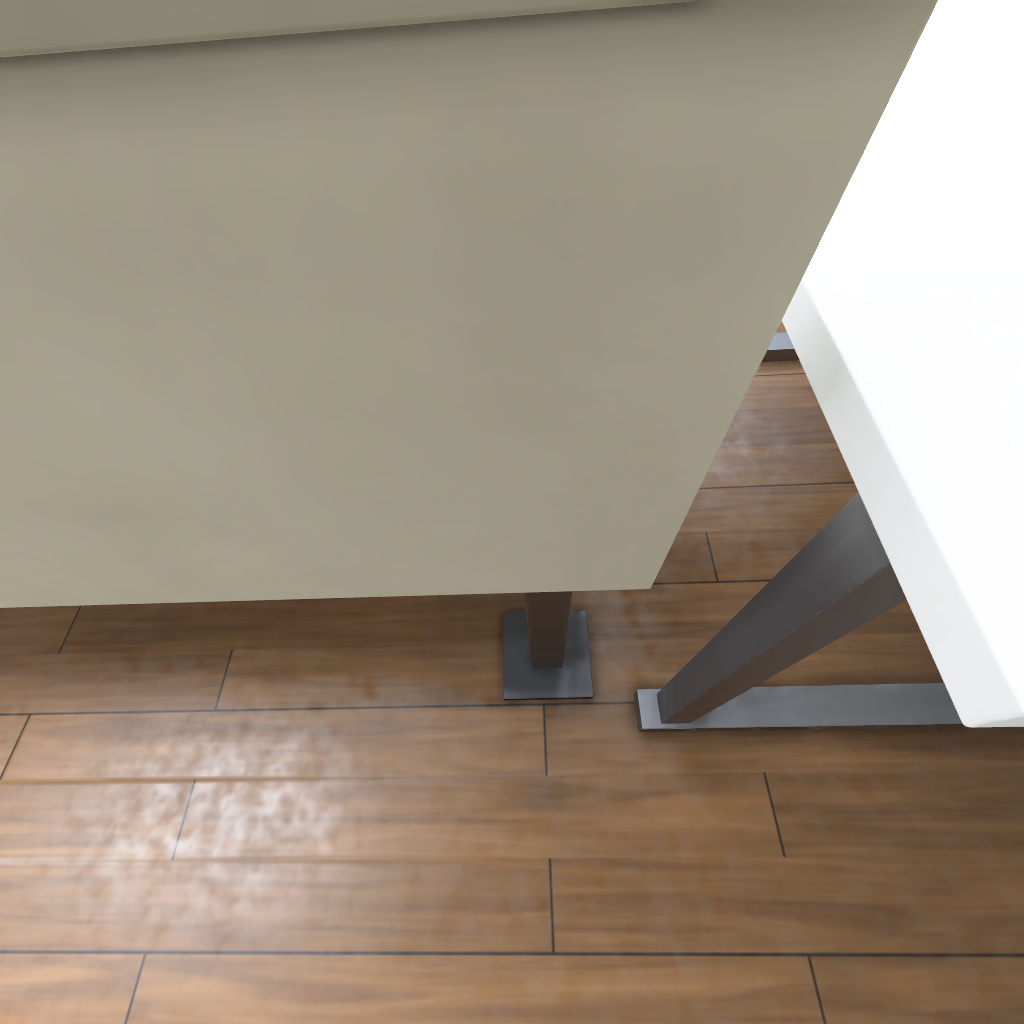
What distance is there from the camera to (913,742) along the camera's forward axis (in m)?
1.012

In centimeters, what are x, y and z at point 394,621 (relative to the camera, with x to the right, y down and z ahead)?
(-29.1, 27.1, 121.0)

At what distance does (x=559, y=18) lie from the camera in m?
0.126

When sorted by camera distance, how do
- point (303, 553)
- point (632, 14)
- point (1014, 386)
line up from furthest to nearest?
point (303, 553), point (1014, 386), point (632, 14)

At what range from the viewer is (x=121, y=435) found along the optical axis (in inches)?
10.42

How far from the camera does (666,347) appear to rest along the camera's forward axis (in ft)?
0.711

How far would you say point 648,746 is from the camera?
40.80 inches

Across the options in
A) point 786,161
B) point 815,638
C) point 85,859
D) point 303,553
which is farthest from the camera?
point 85,859

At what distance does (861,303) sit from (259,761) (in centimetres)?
127.1

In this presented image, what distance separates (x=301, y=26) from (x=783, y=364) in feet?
5.824

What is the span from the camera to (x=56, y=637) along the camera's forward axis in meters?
1.239

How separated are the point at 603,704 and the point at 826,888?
496mm

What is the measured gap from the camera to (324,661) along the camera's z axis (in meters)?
1.169

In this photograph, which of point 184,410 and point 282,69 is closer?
point 282,69

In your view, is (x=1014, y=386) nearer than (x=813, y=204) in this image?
No

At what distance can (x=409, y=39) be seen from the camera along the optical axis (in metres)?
0.129

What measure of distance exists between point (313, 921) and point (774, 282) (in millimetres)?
1220

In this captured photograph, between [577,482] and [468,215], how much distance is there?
171 millimetres

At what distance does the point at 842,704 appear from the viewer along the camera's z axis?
1.011 m

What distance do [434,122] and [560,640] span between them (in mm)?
869

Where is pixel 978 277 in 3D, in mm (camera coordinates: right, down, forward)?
(257, -129, 270)

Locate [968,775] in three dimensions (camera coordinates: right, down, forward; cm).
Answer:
(91.3, 52.7, 97.7)

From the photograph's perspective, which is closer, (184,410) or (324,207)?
(324,207)
